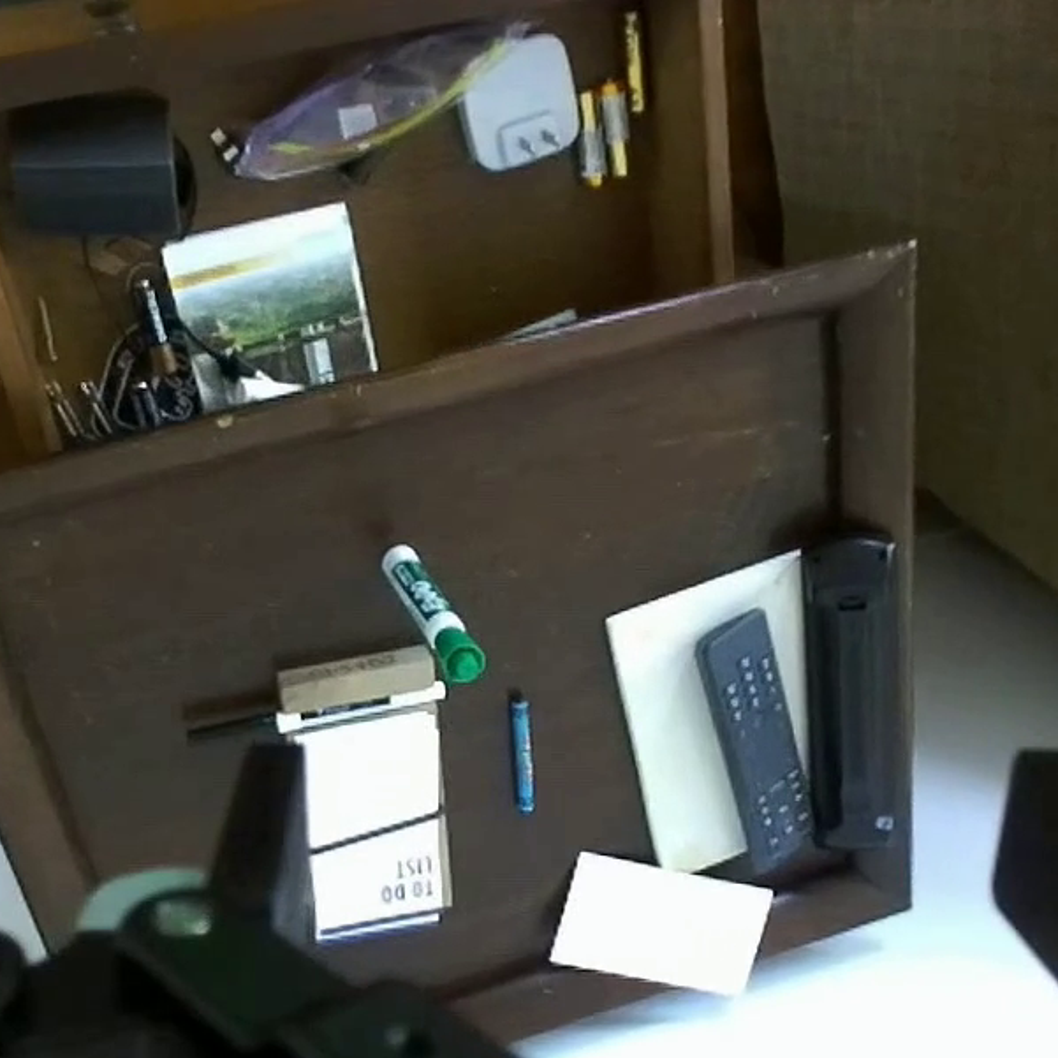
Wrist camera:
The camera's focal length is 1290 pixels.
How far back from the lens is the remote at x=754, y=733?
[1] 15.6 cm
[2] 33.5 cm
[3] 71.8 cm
[3]
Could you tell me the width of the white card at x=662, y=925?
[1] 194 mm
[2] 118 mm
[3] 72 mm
[3]
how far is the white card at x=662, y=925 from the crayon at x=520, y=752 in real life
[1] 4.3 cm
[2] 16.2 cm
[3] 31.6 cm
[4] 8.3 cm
[2]
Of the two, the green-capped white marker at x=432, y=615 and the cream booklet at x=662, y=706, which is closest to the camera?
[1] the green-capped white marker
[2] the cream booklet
[1]
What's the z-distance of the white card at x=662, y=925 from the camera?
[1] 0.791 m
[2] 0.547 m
[1]
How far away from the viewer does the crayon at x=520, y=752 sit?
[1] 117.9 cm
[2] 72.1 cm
[2]
